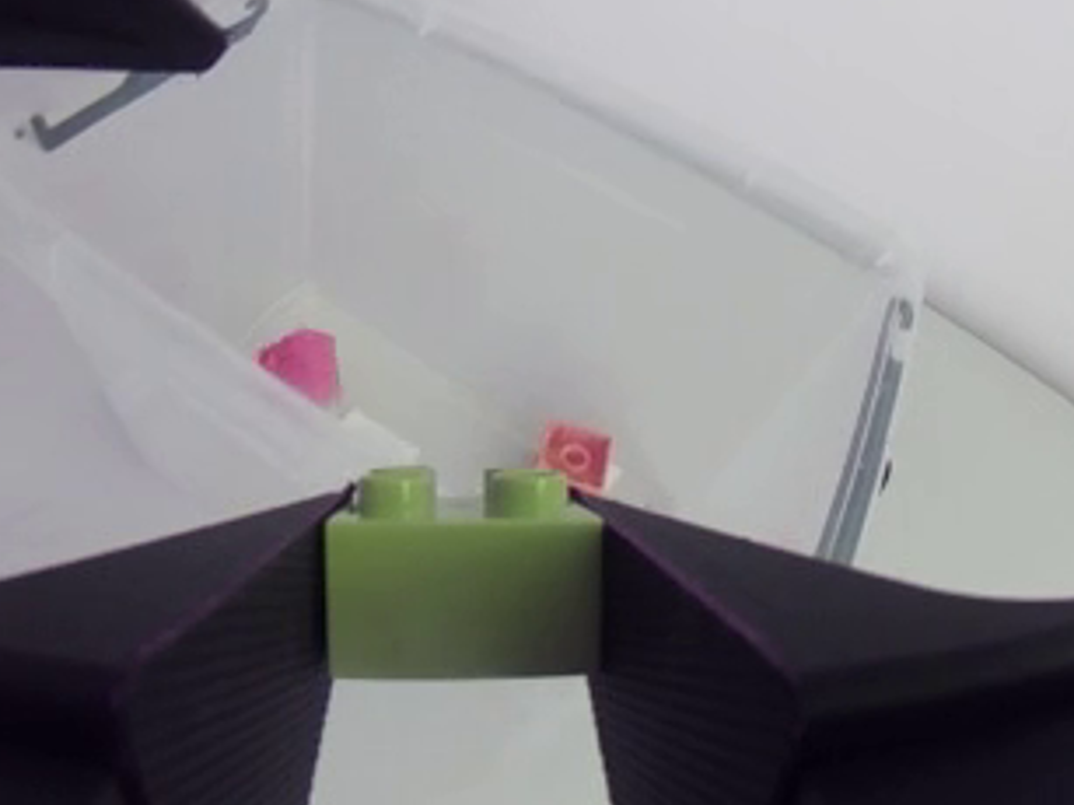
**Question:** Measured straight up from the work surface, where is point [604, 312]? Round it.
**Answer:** about 8 cm

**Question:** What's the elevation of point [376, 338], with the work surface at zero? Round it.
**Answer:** about 0 cm

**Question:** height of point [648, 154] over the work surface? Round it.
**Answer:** about 16 cm

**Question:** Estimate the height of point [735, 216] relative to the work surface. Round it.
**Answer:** about 15 cm

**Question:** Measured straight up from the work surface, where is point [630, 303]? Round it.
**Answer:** about 9 cm

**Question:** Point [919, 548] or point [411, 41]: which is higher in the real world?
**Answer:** point [411, 41]

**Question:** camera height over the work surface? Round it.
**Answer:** about 32 cm

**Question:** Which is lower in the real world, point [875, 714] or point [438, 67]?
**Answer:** point [438, 67]

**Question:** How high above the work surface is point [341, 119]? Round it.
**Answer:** about 11 cm

